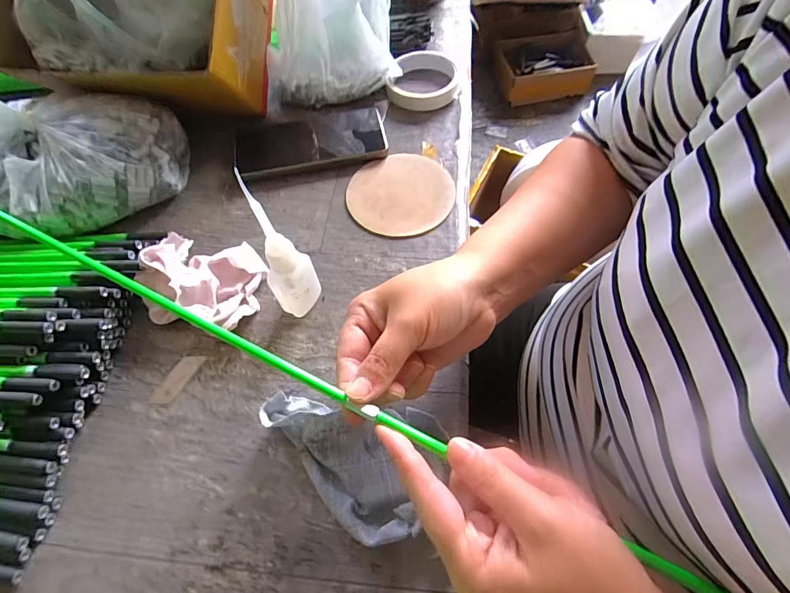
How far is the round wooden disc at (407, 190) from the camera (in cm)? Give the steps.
Edge pixels: (345, 195), (455, 195)
True size ≈ 11.3 cm
Size in the image = 455 − 345 = 110 px
Focal length ≈ 400 px
Depth = focal length × true size ÷ size in the image = 400 × 11.3 ÷ 110 = 41.1 cm
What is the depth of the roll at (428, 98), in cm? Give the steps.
Edge pixels: (386, 88), (459, 88)
True size ≈ 8.8 cm
Size in the image = 459 − 386 = 73 px
Depth = focal length × true size ÷ size in the image = 400 × 8.8 ÷ 73 = 48.2 cm
